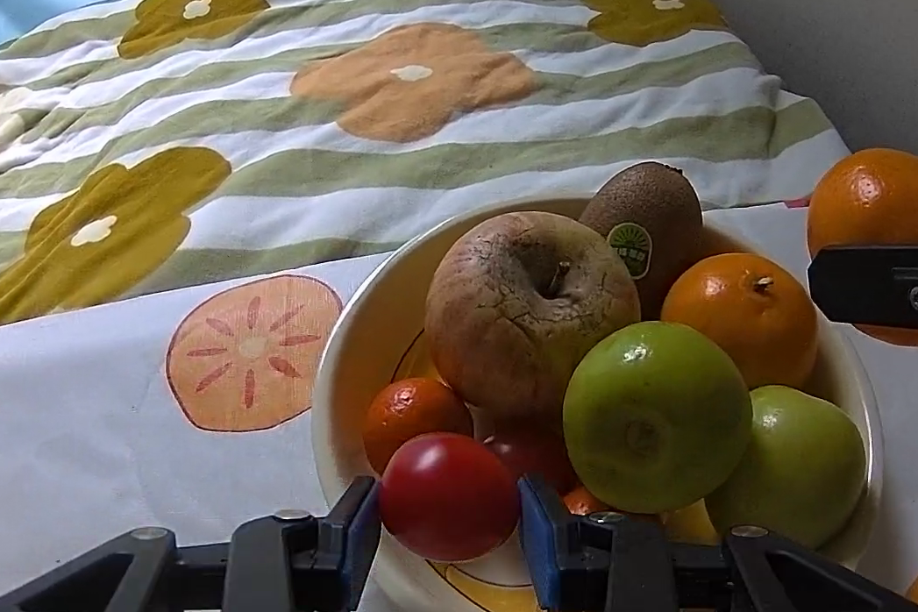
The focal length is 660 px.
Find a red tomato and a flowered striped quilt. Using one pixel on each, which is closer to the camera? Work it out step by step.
Red tomato: at (450, 501), depth ≈ 13.6 cm
Flowered striped quilt: at (265, 117), depth ≈ 69.2 cm
Compare the depths: 13.6 < 69.2
Answer: red tomato
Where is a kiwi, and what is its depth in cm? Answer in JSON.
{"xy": [644, 208], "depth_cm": 23.3}
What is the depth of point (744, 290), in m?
0.206
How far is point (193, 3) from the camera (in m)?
0.916
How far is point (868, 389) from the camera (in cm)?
20.2
